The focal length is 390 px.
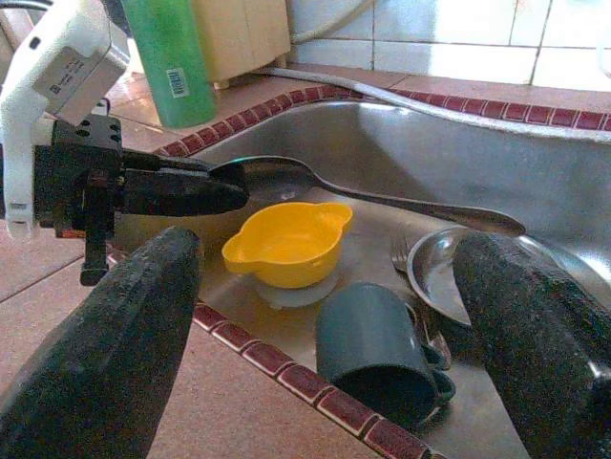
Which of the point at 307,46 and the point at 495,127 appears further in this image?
the point at 307,46

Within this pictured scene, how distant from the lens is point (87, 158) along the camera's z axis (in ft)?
0.543

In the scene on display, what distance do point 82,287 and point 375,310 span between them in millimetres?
199

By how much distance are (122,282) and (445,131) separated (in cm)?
37.8

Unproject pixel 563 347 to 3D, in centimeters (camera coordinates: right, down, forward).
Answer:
(4.1, 1.9, 6.0)

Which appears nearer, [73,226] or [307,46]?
[73,226]

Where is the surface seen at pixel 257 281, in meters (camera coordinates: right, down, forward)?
(-0.047, 0.057, 0.386)

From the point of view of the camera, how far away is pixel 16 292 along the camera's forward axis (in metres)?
0.215

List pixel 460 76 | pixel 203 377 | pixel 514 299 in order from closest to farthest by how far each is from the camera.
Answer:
pixel 514 299 → pixel 203 377 → pixel 460 76

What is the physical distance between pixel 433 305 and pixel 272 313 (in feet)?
0.499

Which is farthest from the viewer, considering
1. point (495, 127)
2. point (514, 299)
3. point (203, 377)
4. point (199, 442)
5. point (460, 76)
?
point (460, 76)

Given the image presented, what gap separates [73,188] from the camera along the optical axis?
168mm

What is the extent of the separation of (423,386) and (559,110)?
0.266 m

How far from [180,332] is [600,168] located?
364 millimetres

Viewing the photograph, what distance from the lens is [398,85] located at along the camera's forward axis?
444 mm

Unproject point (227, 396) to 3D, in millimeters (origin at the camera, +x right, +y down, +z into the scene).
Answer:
(-30, 67, 149)

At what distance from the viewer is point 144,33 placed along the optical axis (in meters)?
0.345

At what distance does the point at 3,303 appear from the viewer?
0.208 metres

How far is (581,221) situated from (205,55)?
16.13 inches

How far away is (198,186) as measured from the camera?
0.202 meters

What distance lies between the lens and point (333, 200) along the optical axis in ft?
1.585

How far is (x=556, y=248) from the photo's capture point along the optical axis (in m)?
0.371

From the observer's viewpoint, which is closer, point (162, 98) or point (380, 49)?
point (162, 98)
